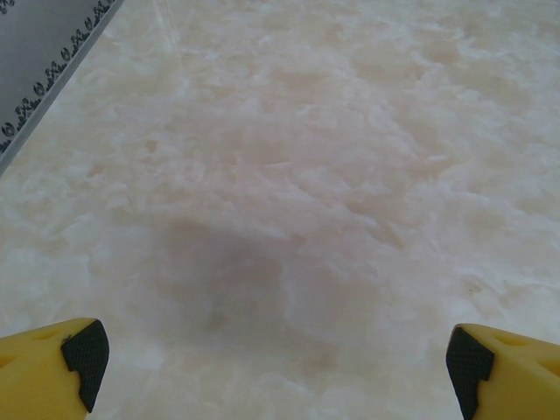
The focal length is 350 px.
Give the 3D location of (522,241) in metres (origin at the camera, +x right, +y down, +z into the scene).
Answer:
(0.178, 0.020, 0.244)

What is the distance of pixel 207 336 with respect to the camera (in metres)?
0.215

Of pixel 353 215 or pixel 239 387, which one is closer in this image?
pixel 239 387

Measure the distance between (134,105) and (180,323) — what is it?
0.665 ft

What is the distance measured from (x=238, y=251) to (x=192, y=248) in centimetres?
3.2

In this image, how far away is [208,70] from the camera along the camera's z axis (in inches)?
13.06

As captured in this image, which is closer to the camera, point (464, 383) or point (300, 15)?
point (464, 383)

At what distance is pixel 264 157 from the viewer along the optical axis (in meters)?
0.281

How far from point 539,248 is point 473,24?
259mm

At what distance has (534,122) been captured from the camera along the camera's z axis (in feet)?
0.976

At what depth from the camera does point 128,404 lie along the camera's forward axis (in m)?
0.197

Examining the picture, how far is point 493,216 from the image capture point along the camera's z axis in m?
0.254

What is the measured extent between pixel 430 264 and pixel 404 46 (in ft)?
0.765

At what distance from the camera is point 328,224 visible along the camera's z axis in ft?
0.826

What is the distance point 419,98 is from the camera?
1.022 ft

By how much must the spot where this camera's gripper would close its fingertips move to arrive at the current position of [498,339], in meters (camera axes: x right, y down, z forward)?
(0.052, -0.004, -0.013)

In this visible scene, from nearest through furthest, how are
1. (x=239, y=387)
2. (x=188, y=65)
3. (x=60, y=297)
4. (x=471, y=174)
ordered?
(x=239, y=387), (x=60, y=297), (x=471, y=174), (x=188, y=65)

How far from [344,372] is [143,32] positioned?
1.223 feet

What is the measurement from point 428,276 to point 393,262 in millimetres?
24

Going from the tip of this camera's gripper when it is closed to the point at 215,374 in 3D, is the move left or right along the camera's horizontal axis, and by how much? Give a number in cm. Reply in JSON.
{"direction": "left", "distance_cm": 3.6}

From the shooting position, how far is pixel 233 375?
20.4 cm

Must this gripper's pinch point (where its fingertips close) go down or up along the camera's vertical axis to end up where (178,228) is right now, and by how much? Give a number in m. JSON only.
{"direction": "up", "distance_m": 0.023}

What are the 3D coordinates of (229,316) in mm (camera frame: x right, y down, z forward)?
(-29, 66, 221)

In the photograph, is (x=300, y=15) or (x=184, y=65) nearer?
(x=184, y=65)

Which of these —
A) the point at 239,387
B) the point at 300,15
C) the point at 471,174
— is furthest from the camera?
the point at 300,15

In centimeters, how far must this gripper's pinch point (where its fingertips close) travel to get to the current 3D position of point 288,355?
12.7

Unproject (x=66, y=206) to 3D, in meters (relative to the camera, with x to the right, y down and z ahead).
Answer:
(-0.158, -0.005, 0.260)
